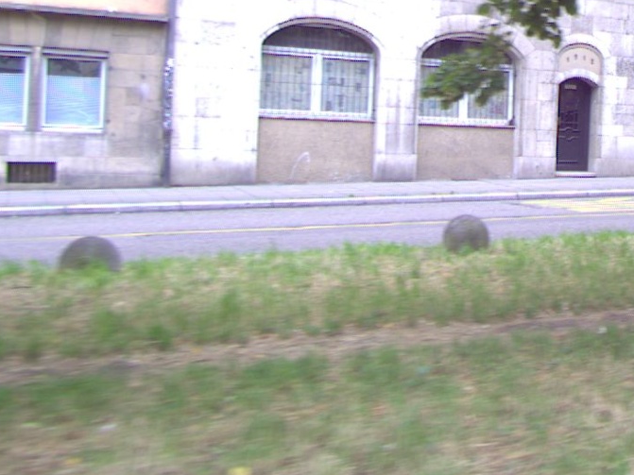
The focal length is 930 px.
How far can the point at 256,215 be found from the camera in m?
13.1

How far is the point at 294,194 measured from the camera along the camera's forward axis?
15996 millimetres

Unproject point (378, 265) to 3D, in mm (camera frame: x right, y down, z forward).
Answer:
(531, 234, 8111)

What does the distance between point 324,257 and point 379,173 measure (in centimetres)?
1061

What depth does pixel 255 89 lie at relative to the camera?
730 inches

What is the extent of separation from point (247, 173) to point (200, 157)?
0.88 meters

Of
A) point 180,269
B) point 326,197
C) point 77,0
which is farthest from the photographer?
point 77,0

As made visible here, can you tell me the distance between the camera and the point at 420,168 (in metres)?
19.6

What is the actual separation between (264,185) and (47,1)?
4617 mm

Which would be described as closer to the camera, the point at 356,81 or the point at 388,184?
the point at 388,184

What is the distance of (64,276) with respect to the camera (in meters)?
7.82

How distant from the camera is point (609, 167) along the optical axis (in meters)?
20.6

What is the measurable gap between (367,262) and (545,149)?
12834 mm

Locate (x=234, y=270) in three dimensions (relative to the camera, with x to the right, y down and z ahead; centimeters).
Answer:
(-60, 24, 773)

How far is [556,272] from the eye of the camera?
299 inches

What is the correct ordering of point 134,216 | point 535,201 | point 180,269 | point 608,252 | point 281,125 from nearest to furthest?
point 180,269, point 608,252, point 134,216, point 535,201, point 281,125

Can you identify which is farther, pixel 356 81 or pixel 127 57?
pixel 356 81

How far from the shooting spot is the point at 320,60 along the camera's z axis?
62.0 feet

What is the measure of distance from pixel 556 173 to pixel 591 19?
359 cm

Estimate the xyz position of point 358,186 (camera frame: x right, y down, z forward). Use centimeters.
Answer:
(73, -84, 1668)

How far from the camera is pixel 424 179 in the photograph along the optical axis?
18022mm

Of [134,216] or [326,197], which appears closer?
[134,216]

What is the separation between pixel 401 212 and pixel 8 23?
7.72 metres
